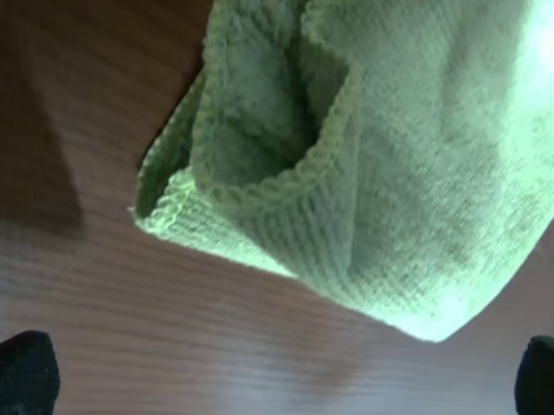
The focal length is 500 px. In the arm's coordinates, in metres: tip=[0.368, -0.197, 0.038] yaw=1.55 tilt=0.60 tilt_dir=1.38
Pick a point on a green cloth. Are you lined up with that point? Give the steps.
Green cloth: pixel (437, 36)
Where the gripper would land if lowered vertically: (171, 225)
Error right in the picture: about 0.063 m
Error up in the picture: about 0.045 m
Picture right, in the arm's axes = (cos(yaw), sin(yaw)) = (cos(1.55), sin(1.55)) = (0.021, 1.000)
Picture up, in the arm's axes = (-sin(yaw), cos(yaw)) = (-1.000, 0.021)
Move = error right * picture right + error up * picture up = 0.063 * (0.021, 1.000) + 0.045 * (-1.000, 0.021) = (-0.044, 0.064) m
Target = tip + move = (0.368, -0.197) + (-0.044, 0.064) = (0.324, -0.133) m
Length of the move = sqrt((-0.044)^2 + 0.064^2) = 0.078 m
Lined up (within 0.02 m)? 0.078 >= 0.02, so no
